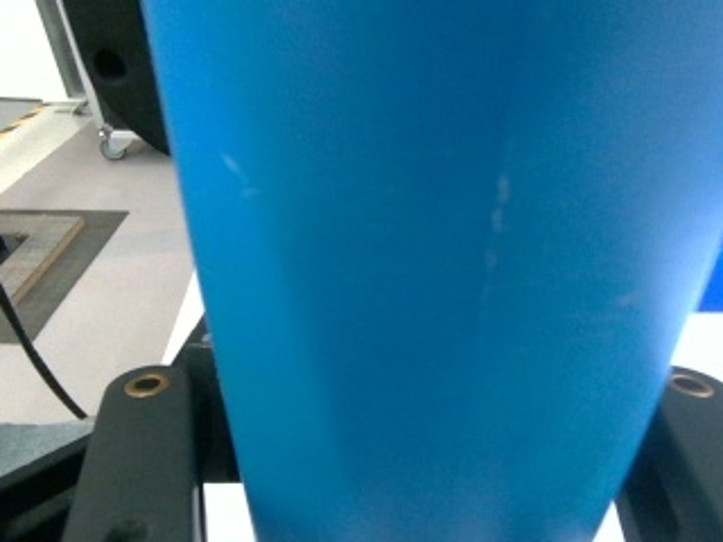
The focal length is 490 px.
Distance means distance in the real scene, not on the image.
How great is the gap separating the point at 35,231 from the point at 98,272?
32.1cm

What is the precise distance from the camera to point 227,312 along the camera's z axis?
0.163ft

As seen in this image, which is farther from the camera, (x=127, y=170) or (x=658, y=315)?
(x=127, y=170)

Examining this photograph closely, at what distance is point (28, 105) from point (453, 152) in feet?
9.273

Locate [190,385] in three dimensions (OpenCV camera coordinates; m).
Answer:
(-0.027, 0.018, 0.077)

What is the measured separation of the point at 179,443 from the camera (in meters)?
0.063

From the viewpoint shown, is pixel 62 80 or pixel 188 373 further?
pixel 62 80

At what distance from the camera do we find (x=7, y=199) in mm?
1566

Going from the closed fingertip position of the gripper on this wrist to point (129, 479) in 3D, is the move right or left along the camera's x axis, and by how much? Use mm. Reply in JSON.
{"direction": "left", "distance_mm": 31}

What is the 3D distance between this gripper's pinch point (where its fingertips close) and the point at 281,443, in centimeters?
5.9

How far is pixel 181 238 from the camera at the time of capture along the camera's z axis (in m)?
1.392

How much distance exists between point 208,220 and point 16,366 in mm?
1241

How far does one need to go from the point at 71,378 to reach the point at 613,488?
1.120 metres

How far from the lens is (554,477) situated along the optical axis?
0.193ft

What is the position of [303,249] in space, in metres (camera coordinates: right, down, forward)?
(-0.005, -0.002, 0.042)

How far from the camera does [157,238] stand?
1.391m

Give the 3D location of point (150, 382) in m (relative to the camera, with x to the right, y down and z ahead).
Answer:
(-0.034, 0.018, 0.078)

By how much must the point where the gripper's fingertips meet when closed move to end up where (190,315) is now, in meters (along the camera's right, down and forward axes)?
(-0.096, 0.017, 0.149)

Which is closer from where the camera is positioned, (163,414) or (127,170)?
(163,414)

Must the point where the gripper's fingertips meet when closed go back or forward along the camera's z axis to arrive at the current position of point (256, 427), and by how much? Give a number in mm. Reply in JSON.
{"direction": "back", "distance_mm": 55}

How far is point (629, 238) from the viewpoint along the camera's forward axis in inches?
1.64

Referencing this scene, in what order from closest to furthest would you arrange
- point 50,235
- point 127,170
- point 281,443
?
1. point 281,443
2. point 50,235
3. point 127,170

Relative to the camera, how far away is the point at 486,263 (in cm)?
4.1

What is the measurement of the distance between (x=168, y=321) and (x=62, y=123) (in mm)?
1483

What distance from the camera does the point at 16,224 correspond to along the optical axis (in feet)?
4.666

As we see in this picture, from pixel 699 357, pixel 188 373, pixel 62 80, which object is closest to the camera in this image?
pixel 188 373

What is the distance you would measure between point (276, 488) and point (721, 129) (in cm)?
6.0
